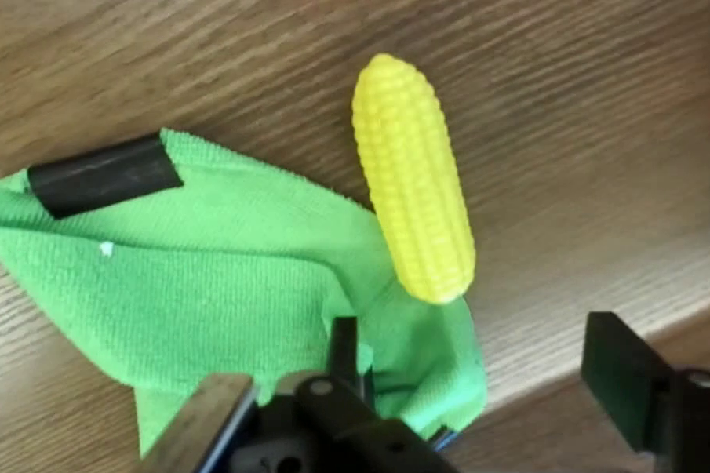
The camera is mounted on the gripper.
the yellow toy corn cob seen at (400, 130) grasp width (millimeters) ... 33
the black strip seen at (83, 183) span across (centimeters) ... 2.1
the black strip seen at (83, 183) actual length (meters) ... 0.053
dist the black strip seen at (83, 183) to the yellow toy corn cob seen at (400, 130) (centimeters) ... 12.3
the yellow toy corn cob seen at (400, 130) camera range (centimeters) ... 20.1
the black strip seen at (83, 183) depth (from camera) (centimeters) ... 22.1
